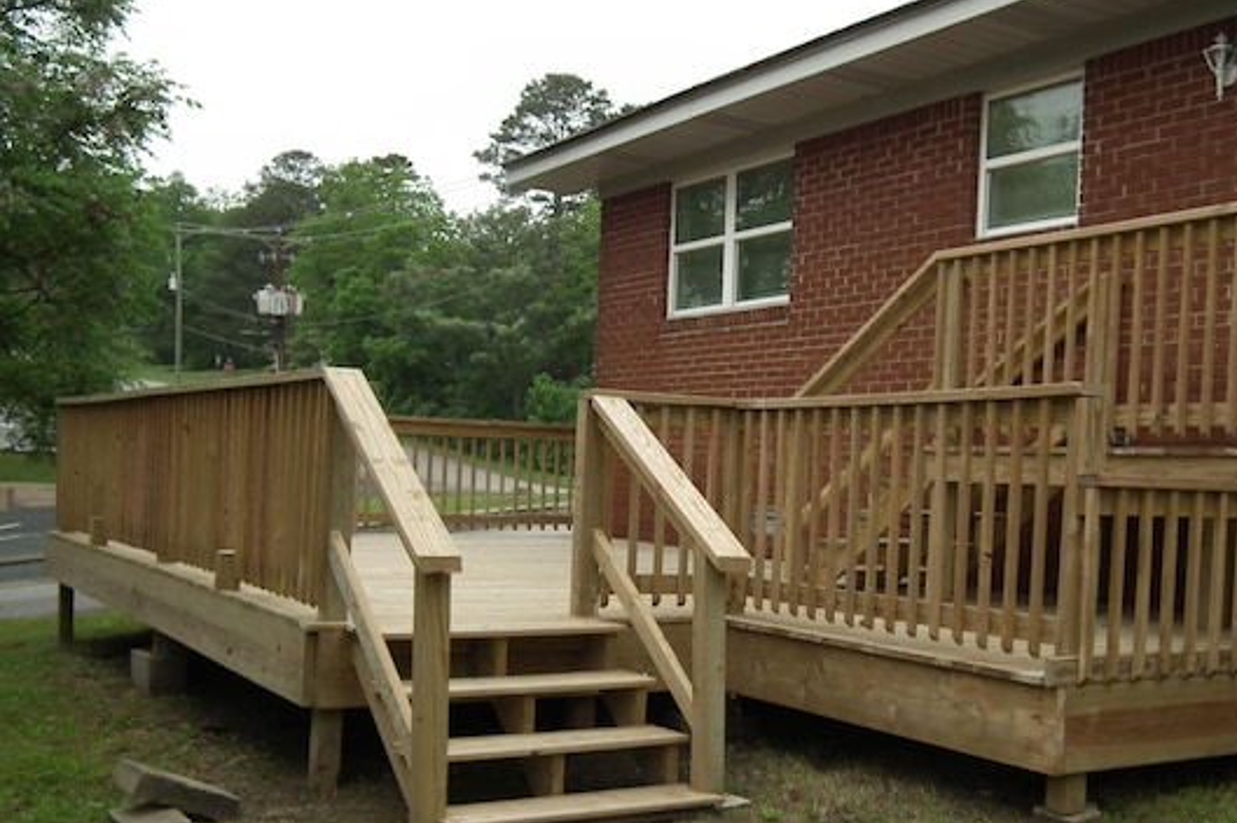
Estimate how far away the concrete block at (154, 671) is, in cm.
748.4
